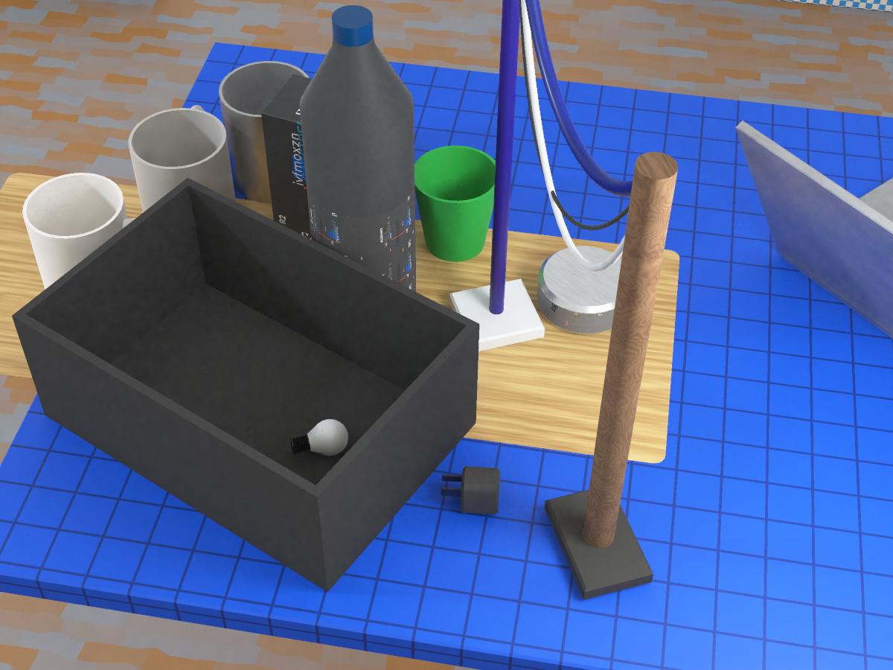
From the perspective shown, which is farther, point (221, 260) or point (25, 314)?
point (221, 260)

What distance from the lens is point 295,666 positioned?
1.948m

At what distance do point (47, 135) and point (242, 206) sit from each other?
1813 mm

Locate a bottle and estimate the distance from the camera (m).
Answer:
(361, 152), 1.012 m

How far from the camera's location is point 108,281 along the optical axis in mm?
1102

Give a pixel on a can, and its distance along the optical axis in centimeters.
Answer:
(578, 291), 117.4 centimeters

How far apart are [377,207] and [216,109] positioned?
0.418 metres

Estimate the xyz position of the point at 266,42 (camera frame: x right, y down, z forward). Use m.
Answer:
(-0.406, -0.657, 3.011)

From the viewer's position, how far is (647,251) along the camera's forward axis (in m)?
0.789

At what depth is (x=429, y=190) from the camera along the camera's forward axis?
4.093 ft

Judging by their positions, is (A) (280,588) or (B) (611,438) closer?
(B) (611,438)

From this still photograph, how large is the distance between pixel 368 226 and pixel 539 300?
0.663 ft

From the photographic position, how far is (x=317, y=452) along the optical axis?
1090mm

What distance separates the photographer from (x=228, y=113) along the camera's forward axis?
1.241m

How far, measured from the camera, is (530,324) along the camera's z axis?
1173 mm

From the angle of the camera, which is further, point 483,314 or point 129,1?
point 129,1

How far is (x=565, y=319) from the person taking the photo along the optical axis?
1.174m

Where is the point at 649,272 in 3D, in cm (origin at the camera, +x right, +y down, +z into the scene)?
(12.2, -3.7, 80.2)

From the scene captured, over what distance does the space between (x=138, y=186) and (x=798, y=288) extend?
61.6 centimetres
